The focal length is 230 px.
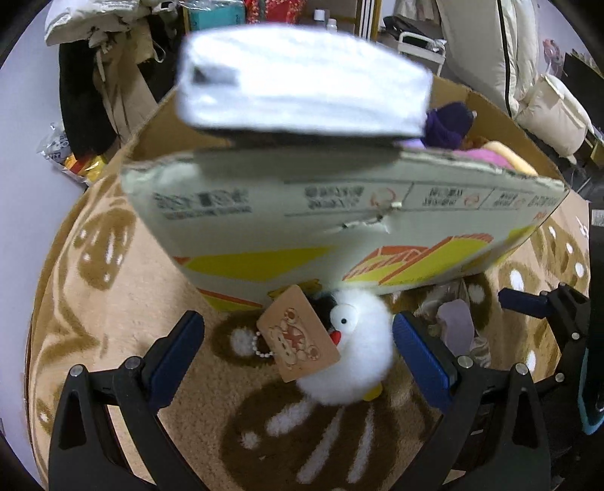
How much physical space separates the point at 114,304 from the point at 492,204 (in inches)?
9.80

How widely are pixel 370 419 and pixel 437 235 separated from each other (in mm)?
114

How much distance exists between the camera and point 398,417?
0.108 metres

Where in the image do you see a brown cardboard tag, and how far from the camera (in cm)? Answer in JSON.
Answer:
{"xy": [298, 338], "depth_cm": 10.0}

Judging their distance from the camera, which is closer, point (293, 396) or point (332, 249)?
point (332, 249)

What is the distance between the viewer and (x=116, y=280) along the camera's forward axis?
0.505ft

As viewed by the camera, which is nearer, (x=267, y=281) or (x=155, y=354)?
(x=155, y=354)

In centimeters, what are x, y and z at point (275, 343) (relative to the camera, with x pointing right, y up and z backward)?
(-1.3, -5.2, -11.6)

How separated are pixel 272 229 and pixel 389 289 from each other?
9.9 centimetres

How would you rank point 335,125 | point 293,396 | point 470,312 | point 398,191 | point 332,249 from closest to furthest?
1. point 335,125
2. point 398,191
3. point 332,249
4. point 293,396
5. point 470,312

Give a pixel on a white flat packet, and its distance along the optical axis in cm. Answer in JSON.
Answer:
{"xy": [302, 94], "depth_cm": 3.1}

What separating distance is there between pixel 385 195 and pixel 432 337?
0.063 meters

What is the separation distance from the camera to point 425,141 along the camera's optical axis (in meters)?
0.145

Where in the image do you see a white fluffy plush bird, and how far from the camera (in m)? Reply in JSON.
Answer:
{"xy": [349, 353], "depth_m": 0.094}

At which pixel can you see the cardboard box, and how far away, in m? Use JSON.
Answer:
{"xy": [340, 227], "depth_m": 0.073}

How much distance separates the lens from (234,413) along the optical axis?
0.106 meters

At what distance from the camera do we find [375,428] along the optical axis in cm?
10.5

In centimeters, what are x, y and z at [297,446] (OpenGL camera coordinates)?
(-0.1, -11.6, -9.7)

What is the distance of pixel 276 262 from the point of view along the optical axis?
87 mm

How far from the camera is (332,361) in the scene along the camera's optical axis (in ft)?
0.296

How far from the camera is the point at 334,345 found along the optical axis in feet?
0.301
